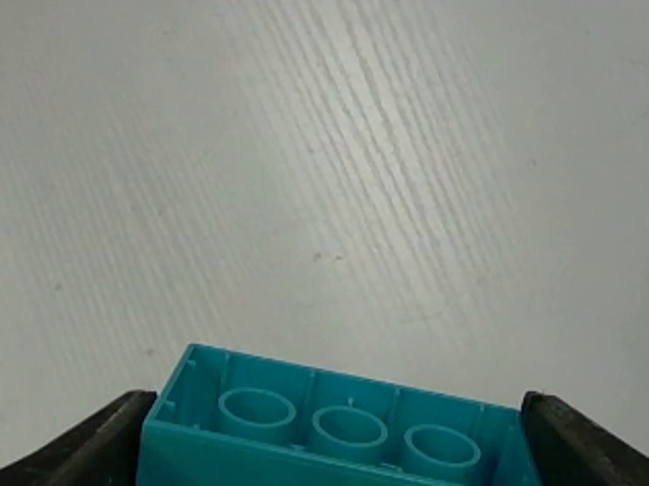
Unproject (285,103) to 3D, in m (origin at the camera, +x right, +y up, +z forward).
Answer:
(-0.014, 0.051, 0.304)

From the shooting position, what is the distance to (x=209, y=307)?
286 millimetres

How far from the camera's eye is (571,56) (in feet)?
1.040

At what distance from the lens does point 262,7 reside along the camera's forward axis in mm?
311

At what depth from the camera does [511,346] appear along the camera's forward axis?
0.291 metres

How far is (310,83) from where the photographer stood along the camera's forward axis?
30.6cm

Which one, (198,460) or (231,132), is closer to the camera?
(198,460)

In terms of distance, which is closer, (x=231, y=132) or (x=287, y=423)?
(x=287, y=423)

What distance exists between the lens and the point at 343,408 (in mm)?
139

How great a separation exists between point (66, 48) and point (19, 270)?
0.083 m

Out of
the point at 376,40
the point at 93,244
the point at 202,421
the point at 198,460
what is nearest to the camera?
the point at 198,460

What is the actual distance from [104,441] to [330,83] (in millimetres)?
213

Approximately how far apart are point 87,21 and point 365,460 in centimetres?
23.0

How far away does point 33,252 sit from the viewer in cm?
28.5

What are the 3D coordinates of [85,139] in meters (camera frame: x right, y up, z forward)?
(-0.086, 0.037, 0.295)

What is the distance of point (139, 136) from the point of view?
29.7 centimetres

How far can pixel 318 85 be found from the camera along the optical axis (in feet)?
1.004

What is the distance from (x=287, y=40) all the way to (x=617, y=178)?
5.30 inches

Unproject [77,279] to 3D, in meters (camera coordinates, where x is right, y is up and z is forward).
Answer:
(-0.086, -0.013, 0.284)

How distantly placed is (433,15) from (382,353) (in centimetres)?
13.1

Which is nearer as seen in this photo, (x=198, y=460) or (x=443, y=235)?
(x=198, y=460)

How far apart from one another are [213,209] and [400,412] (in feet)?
0.531

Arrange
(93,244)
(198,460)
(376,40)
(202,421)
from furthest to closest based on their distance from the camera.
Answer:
1. (376,40)
2. (93,244)
3. (202,421)
4. (198,460)
